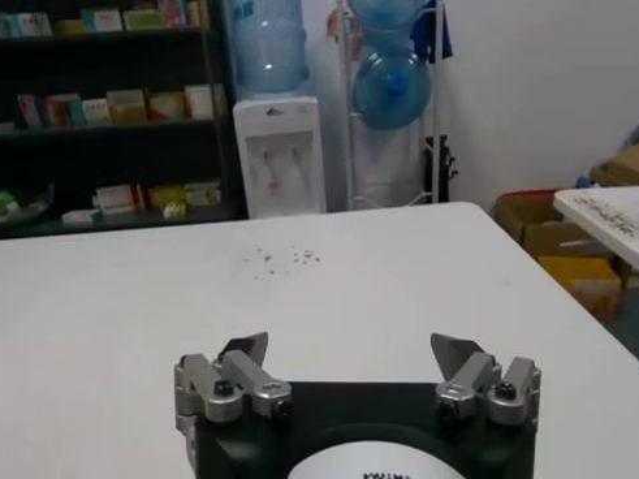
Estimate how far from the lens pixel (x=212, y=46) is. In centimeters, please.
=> 173.0 cm.
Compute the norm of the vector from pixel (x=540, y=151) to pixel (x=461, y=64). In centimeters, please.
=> 55.8 cm.
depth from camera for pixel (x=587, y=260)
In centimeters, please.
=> 168.5 cm.
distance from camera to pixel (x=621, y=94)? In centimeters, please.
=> 185.7 cm.
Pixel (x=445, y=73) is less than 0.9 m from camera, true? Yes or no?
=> No.
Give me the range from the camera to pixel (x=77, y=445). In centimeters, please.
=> 33.0 cm.
